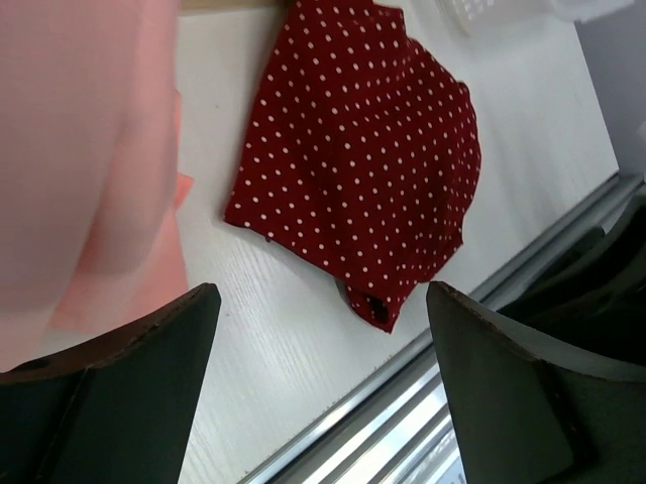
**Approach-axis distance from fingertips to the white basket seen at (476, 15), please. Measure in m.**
0.36

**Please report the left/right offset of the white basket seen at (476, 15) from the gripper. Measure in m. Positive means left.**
-0.16

